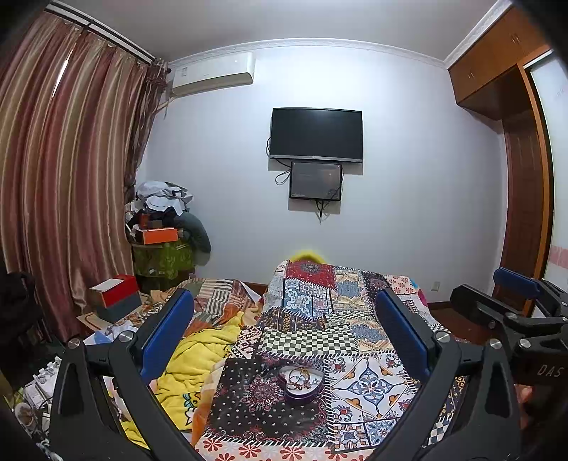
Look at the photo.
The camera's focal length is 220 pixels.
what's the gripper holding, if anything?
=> nothing at all
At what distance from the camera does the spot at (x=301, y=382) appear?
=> I'd estimate 37 centimetres.
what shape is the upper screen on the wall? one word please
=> rectangular
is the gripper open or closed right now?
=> the gripper is open.
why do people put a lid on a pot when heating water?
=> the lid keeps heat in so the water boils faster.
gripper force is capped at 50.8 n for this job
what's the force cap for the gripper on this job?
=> 50.8 n
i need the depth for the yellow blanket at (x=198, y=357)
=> Estimated at 49 centimetres.
